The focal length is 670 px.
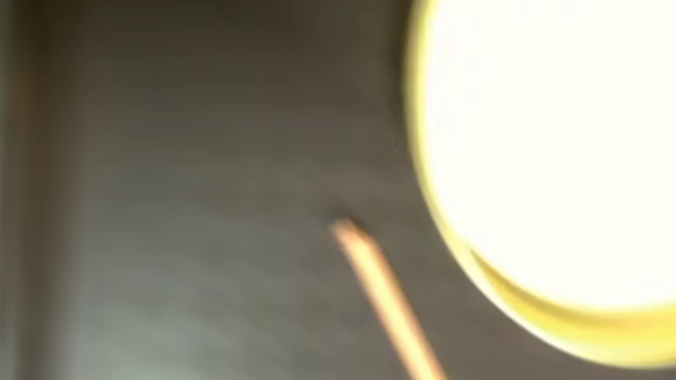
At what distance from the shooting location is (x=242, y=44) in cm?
21.0

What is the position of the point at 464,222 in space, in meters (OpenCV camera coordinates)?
(0.042, 0.012, 0.240)

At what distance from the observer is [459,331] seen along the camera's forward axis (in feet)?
0.806

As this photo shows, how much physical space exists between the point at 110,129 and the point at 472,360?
15.0cm

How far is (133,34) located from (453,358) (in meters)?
0.155

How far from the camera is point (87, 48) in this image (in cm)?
19.3

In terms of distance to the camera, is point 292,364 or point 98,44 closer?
point 98,44

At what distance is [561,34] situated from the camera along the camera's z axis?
24.8cm

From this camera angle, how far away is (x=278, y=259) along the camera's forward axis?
21.9cm

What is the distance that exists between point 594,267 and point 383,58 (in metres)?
0.112

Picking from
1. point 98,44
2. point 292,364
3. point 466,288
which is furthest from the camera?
point 466,288

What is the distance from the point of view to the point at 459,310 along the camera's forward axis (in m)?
0.245

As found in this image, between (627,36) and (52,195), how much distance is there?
202 millimetres

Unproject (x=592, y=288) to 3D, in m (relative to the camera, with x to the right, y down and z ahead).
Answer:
(0.092, 0.037, 0.262)

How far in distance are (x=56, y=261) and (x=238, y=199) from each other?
60 millimetres

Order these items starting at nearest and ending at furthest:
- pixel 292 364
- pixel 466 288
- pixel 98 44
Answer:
pixel 98 44
pixel 292 364
pixel 466 288

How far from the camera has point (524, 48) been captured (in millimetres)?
243

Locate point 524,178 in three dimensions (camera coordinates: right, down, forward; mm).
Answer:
(63, -3, 248)

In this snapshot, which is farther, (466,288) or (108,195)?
(466,288)

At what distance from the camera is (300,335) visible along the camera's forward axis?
0.733 ft

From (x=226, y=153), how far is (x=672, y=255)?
0.175 m

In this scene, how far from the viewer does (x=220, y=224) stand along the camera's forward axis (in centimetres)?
21.1

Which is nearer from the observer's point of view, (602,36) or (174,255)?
(174,255)
